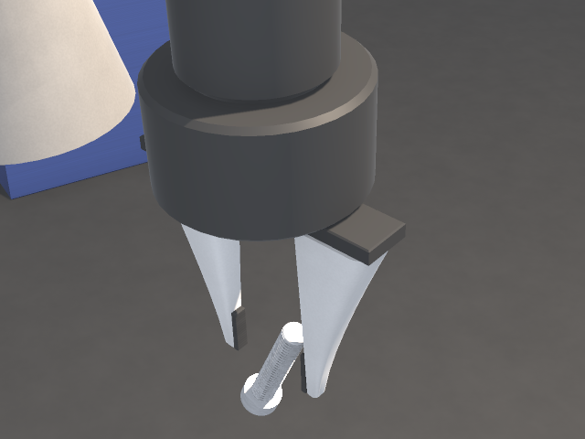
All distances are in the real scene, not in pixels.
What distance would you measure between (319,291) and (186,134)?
7.3 centimetres

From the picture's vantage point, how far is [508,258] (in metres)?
1.694

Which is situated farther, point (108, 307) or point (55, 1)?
point (108, 307)

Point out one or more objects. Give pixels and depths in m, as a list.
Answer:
- bolt (272,372): 0.368 m

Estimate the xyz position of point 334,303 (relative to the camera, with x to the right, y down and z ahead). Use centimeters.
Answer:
(1.3, 2.7, 31.4)

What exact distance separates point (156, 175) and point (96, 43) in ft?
0.291

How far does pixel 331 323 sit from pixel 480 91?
1995mm

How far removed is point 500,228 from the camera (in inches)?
69.79

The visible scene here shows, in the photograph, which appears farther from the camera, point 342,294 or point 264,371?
point 264,371

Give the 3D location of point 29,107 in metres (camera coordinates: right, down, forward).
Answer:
(-0.093, -0.040, 0.348)

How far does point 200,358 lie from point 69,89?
114.8 centimetres

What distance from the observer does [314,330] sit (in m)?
0.332

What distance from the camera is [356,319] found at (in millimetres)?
1551

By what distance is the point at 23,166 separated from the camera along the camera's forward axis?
5.979ft

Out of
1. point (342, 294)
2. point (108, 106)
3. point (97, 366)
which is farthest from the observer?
point (97, 366)

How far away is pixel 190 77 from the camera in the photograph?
0.279 meters

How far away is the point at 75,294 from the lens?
1603mm

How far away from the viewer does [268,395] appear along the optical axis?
1.252 ft
